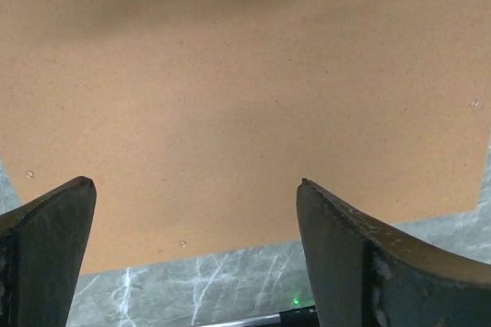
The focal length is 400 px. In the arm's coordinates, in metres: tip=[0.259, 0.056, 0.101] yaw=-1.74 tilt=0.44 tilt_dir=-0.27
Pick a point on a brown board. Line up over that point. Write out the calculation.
Brown board: pixel (204, 58)
Where the gripper would land: (192, 100)
Error right in the image ≈ 0.006 m
Error up in the image ≈ 0.024 m
Image right, in the arm's axes = (cos(yaw), sin(yaw)) = (cos(-1.74), sin(-1.74)) = (-0.168, -0.986)
Image up, in the arm's axes = (-sin(yaw), cos(yaw)) = (0.986, -0.168)
Move = error right × image right + error up × image up = 0.006 × (-0.168, -0.986) + 0.024 × (0.986, -0.168) = (0.023, -0.010) m
Target = tip + move = (0.259, 0.056) + (0.023, -0.010) = (0.282, 0.046) m
Length of the move = √(0.023² + (-0.010)²) = 0.025 m
Lined up to begin with (within 0.02 m)? 0.025 ≥ 0.02, so no
